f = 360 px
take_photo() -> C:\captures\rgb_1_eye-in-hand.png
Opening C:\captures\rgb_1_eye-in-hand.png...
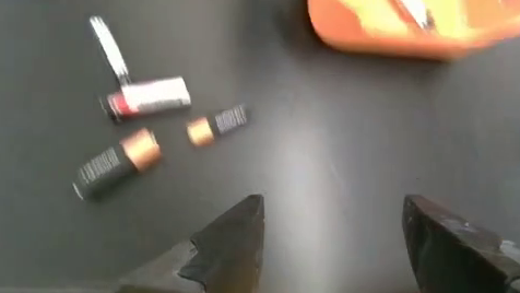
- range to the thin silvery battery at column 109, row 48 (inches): 9.2
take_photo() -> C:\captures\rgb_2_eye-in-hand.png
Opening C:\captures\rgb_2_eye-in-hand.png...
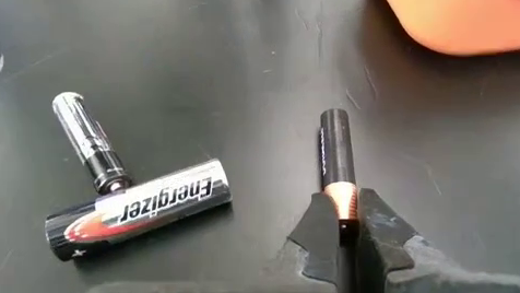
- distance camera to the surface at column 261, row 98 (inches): 5.5
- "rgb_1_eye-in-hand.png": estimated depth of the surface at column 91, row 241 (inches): 8.2
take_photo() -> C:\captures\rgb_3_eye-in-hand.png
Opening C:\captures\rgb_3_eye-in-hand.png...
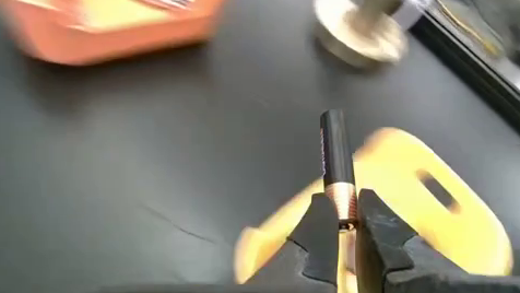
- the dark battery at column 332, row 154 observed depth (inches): 4.5
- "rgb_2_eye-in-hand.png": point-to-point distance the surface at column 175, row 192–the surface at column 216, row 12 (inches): 4.0
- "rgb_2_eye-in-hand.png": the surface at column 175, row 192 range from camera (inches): 4.1
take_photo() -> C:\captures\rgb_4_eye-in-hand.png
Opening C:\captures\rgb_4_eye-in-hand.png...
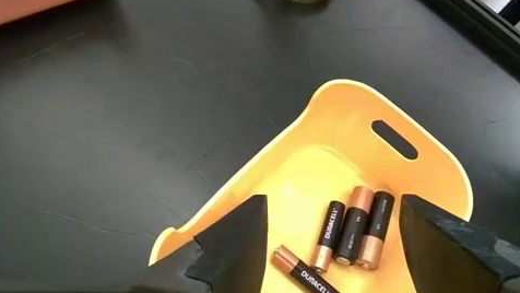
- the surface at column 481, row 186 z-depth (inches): 10.2
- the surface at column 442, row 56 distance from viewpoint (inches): 12.8
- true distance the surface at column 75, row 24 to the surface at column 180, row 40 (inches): 2.7
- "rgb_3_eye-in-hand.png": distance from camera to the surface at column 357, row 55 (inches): 14.2
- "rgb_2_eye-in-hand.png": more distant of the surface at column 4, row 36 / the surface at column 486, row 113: surface at column 4, row 36
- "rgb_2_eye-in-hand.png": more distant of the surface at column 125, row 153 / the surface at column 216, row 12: surface at column 216, row 12
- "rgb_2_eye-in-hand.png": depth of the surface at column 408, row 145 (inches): 4.9
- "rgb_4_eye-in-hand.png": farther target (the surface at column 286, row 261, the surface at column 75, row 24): surface at column 75, row 24
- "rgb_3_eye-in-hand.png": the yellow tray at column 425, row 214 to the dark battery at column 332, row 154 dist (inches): 6.1
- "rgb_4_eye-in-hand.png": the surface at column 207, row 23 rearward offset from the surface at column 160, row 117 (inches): 1.9
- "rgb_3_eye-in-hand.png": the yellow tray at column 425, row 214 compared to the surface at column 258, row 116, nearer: yellow tray at column 425, row 214
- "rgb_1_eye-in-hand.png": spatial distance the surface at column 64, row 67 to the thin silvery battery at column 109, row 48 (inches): 1.1
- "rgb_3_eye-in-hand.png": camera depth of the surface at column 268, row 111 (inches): 11.8
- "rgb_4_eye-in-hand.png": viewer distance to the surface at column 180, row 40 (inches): 10.5
